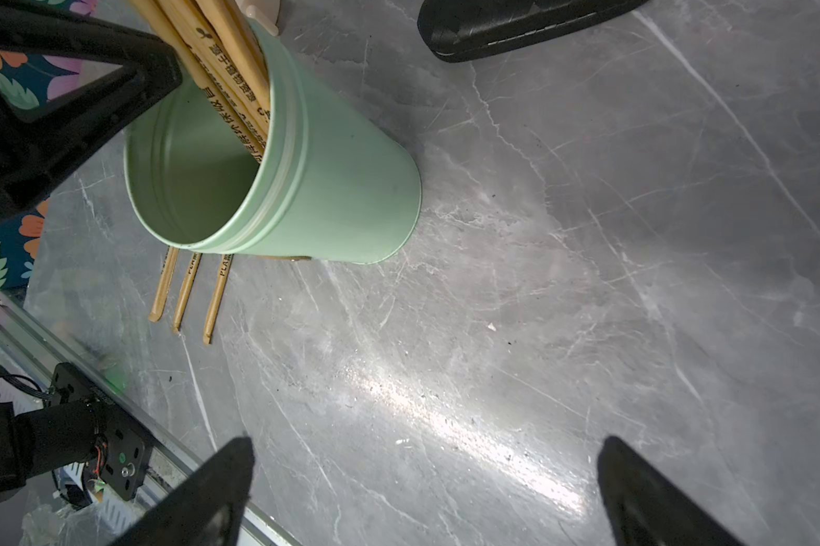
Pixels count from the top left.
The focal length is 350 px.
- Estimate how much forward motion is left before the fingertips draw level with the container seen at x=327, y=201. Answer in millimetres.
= 113
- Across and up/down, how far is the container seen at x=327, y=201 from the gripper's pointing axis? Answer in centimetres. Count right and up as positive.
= (-4.6, 3.1)
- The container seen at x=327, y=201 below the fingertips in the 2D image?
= no
